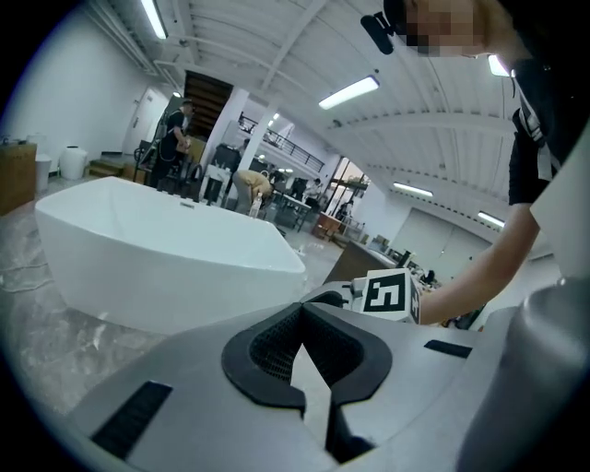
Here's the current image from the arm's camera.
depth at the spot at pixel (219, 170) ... 2223 mm
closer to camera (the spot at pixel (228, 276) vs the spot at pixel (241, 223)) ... The spot at pixel (228, 276)
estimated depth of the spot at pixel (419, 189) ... 2904 mm
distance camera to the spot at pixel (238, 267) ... 536 mm
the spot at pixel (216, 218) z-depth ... 945 mm
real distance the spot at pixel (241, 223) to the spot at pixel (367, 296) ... 1057 mm
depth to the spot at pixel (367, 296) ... 168 mm
